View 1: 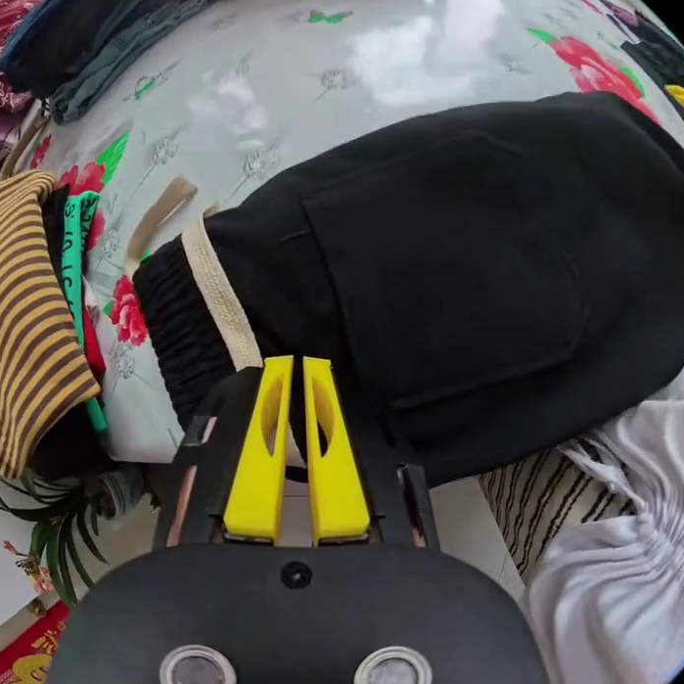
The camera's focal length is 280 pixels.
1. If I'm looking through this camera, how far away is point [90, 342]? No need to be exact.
21cm.
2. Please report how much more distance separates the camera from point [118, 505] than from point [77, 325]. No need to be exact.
43cm.
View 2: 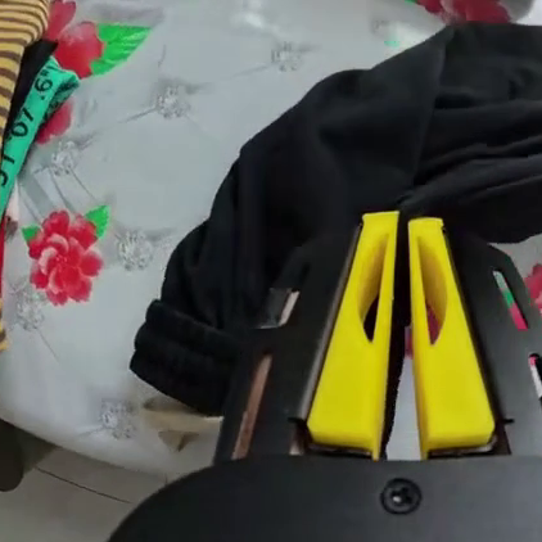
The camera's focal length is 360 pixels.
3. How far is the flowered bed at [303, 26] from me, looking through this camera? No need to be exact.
32cm.
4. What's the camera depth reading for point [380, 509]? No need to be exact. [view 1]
6cm.
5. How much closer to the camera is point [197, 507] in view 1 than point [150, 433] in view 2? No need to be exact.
24cm.
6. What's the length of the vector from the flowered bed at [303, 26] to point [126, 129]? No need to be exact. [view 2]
20cm.
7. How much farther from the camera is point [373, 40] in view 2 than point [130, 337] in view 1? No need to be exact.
10cm.
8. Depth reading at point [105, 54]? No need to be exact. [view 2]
32cm.
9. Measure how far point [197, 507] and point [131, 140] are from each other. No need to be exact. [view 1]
38cm.
